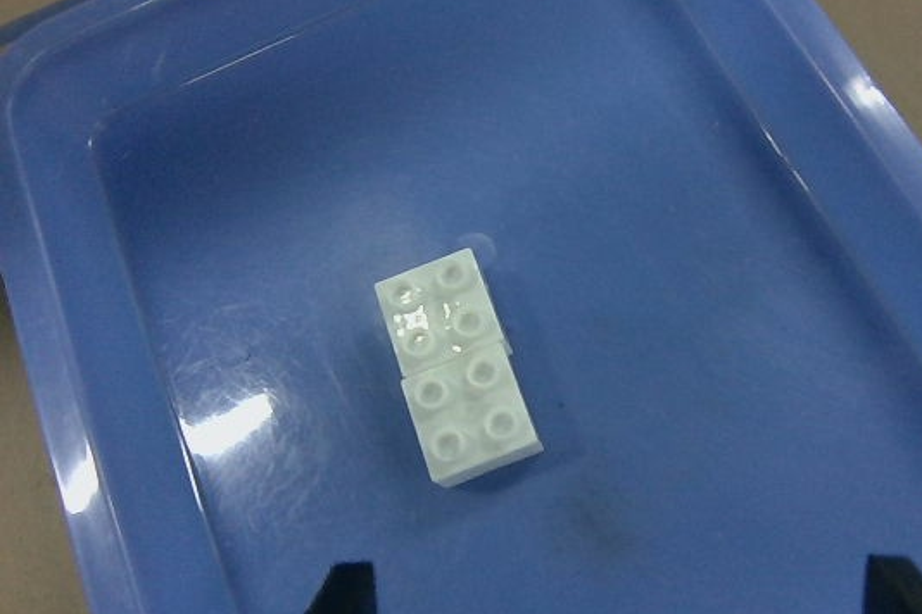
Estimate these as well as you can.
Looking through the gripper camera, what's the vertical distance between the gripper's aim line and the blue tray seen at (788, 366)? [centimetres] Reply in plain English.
Offset is 2.3 centimeters up.
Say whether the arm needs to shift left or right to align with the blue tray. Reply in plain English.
The blue tray? right.
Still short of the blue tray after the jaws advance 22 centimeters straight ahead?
no
